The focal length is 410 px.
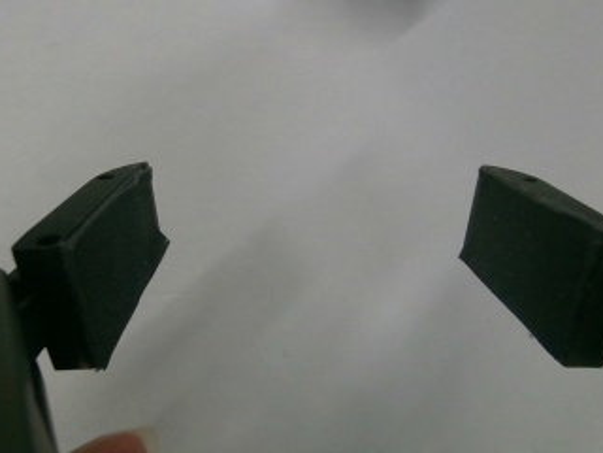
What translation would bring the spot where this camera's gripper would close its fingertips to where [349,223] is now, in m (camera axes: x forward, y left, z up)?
(0.045, -0.016, -0.004)

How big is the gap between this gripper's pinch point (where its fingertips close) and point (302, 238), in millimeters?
41

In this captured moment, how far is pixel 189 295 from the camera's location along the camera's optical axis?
5.36 inches

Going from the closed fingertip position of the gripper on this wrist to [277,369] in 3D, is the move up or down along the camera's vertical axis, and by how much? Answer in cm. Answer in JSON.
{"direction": "down", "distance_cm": 5.1}

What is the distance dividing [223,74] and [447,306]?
12.5cm

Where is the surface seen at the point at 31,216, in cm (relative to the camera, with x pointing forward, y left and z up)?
(13.7, 9.3, 0.4)

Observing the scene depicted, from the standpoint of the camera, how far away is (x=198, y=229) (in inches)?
5.67

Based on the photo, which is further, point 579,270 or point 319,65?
point 319,65

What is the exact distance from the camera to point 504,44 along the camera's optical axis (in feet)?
0.62

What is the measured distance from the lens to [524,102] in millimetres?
181

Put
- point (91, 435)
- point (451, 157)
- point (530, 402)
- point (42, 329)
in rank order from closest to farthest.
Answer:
1. point (42, 329)
2. point (91, 435)
3. point (530, 402)
4. point (451, 157)

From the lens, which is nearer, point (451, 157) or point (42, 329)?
point (42, 329)

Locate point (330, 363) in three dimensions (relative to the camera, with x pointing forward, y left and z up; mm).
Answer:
(135, -10, -45)

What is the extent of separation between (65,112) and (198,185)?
59 mm

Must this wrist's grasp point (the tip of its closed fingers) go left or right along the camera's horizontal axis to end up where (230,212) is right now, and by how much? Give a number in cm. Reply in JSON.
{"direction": "left", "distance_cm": 2.7}

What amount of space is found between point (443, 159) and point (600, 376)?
96mm

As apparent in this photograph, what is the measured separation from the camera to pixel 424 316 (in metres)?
0.14

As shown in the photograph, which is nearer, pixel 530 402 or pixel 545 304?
pixel 545 304

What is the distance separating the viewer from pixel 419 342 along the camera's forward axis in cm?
14.2

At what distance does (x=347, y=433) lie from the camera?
0.423ft

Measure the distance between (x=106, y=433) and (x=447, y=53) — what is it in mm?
196

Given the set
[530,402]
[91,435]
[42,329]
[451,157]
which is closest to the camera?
[42,329]

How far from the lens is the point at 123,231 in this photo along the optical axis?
8.5 centimetres

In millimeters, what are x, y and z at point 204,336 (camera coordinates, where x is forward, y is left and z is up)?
(133, 32, -36)

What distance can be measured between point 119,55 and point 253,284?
108mm

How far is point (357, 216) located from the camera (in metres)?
0.15
